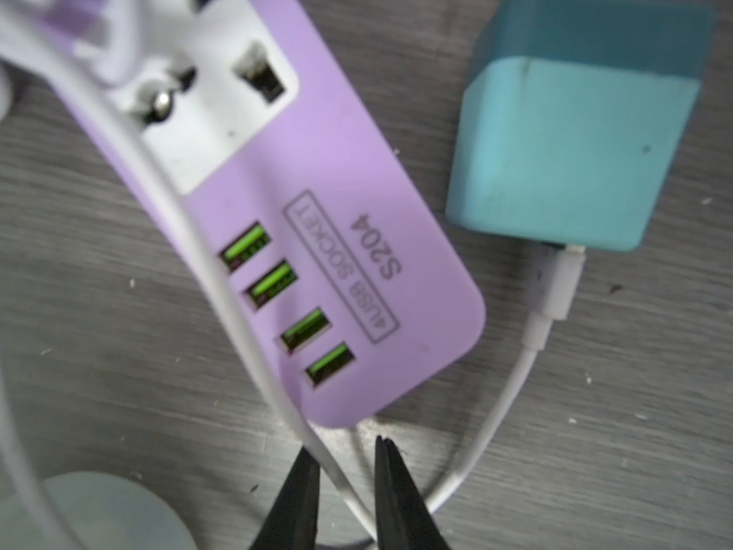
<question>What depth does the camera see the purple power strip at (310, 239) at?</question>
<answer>0.065 metres</answer>
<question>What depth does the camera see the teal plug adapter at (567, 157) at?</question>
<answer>0.066 metres</answer>
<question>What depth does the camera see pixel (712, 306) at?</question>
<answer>0.097 metres</answer>
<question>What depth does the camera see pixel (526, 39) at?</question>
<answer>0.063 metres</answer>
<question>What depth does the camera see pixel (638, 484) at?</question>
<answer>0.109 metres</answer>
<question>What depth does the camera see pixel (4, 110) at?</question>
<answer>0.089 metres</answer>
